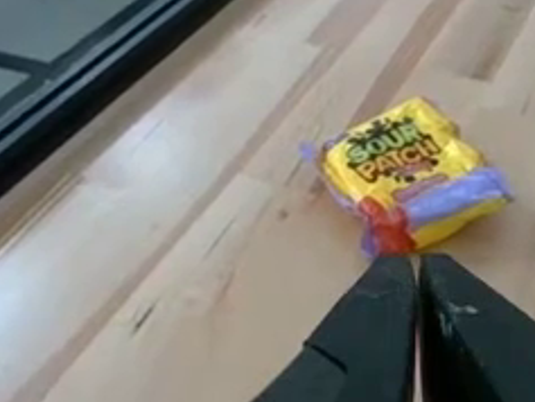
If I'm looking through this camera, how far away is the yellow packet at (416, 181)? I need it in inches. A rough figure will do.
Roughly 12 inches from the viewpoint.
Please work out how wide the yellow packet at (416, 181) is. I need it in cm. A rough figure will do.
Best guess: 6 centimetres.
